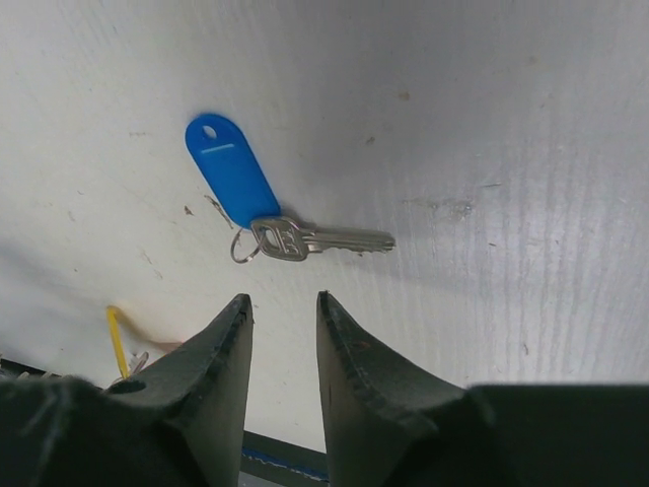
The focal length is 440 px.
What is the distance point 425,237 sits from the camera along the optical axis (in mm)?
147

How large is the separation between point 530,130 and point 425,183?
0.031 metres

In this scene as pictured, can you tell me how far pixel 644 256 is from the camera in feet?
0.413

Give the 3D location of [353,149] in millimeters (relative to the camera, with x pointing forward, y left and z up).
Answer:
(131, -8, 28)

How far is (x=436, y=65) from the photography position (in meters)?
0.107

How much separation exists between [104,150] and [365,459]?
0.156 m

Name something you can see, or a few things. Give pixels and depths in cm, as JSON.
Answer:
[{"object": "blue tag", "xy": [230, 181], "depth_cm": 15.4}]

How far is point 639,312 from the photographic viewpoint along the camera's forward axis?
0.460 ft

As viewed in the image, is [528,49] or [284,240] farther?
[284,240]

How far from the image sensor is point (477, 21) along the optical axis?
0.321 feet

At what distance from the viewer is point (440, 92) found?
0.365 feet

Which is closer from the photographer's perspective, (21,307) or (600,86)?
(600,86)

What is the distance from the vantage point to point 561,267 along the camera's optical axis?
138mm

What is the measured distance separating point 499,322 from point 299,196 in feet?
0.281

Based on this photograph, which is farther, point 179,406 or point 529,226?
point 529,226

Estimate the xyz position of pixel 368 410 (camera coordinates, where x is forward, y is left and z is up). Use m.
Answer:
(0.055, -0.005, -0.021)

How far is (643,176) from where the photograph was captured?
111 millimetres

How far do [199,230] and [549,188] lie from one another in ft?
0.423
